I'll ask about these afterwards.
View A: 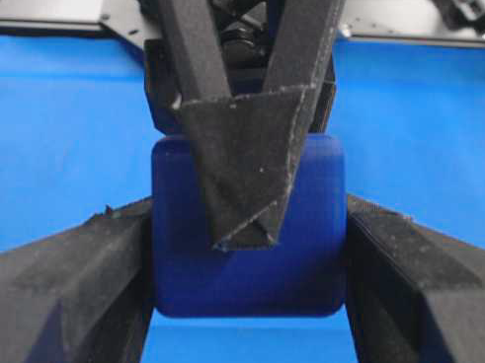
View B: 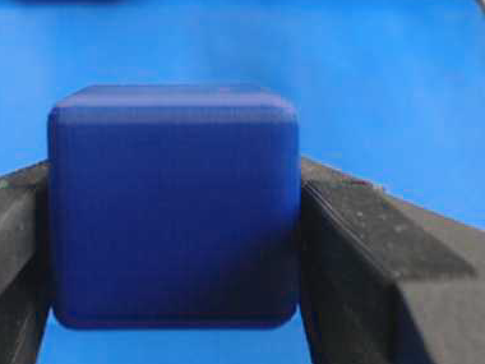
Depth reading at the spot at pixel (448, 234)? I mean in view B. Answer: 11.5 cm
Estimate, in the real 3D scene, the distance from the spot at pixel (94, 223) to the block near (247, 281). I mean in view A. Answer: 3.4 cm
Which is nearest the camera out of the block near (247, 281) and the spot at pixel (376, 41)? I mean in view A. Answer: the block near (247, 281)
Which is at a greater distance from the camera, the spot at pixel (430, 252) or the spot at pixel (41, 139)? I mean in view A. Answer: the spot at pixel (41, 139)
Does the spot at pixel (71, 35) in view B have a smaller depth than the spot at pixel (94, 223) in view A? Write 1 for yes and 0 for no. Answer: 0
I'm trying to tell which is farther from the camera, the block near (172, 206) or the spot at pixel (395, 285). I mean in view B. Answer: the block near (172, 206)
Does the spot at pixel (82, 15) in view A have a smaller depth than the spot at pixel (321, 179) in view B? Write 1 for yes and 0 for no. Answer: 0
